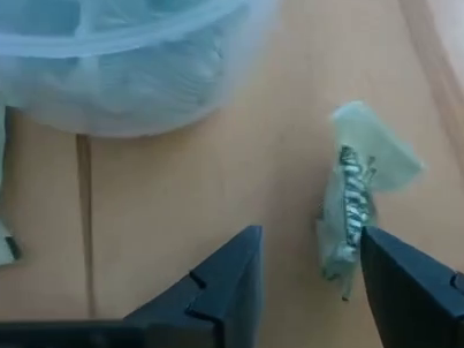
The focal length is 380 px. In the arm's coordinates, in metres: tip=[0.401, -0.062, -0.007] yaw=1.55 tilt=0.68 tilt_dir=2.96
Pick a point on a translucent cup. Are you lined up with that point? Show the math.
Translucent cup: at (91, 57)
Where the gripper would land, going straight down: (321, 247)
Gap right in the picture ~ -0.047 m
Gap up in the picture ~ 0.019 m
Picture right, in the arm's axes = (cos(yaw), sin(yaw)) = (cos(1.55), sin(1.55)) = (0.021, 1.000)
Picture up, in the arm's axes = (-sin(yaw), cos(yaw)) = (-1.000, 0.021)
Move = gap right * picture right + gap up * picture up = -0.047 * (0.021, 1.000) + 0.019 * (-1.000, 0.021) = (-0.020, -0.047) m
New position = tip + move = (0.401, -0.062) + (-0.020, -0.047) = (0.381, -0.109) m
Distance to move = sqrt((-0.020)**2 + (-0.047)**2) = 0.051 m
Lined up (within 0.02 m)? 0.051 >= 0.02, so no
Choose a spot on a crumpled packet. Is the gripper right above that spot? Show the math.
Crumpled packet: at (356, 196)
Where the gripper would land, going straight down: (321, 247)
Gap right in the picture ~ 0.009 m
Gap up in the picture ~ 0.013 m
Picture right, in the arm's axes = (cos(yaw), sin(yaw)) = (cos(1.55), sin(1.55)) = (0.021, 1.000)
Picture up, in the arm's axes = (-sin(yaw), cos(yaw)) = (-1.000, 0.021)
Move = gap right * picture right + gap up * picture up = 0.009 * (0.021, 1.000) + 0.013 * (-1.000, 0.021) = (-0.013, 0.009) m
New position = tip + move = (0.401, -0.062) + (-0.013, 0.009) = (0.388, -0.053) m
Distance to move = sqrt((-0.013)**2 + 0.009**2) = 0.016 m
Lined up (within 0.02 m)? 0.016 < 0.02, so yes
